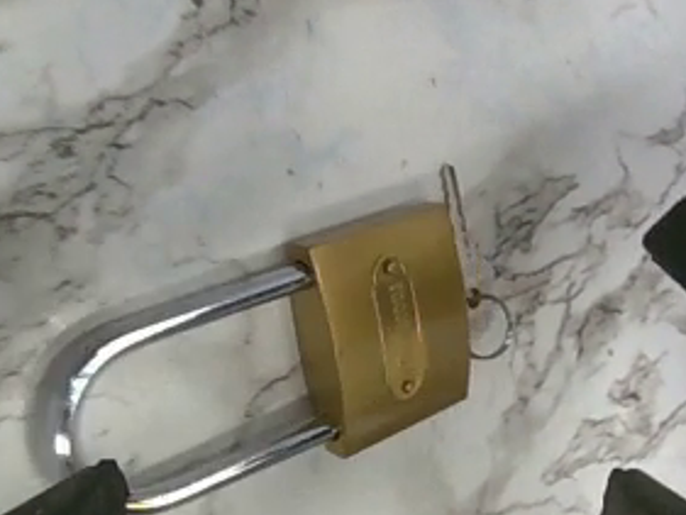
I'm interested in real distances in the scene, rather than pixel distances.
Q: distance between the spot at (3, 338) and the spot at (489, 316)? 14.6 centimetres
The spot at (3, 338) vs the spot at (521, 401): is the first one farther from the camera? no
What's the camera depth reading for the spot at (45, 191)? 20.3 centimetres
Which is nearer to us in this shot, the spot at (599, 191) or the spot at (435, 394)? the spot at (435, 394)
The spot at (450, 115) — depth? 27.1 centimetres
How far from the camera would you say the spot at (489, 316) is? 29.1 centimetres
